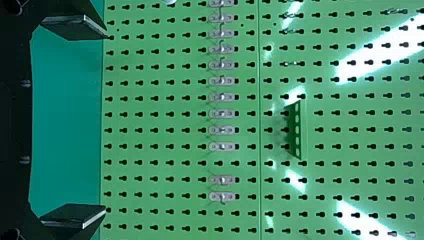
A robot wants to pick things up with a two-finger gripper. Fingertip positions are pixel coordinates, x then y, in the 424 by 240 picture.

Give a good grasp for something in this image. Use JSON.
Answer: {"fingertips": [[288, 126], [310, 129]]}

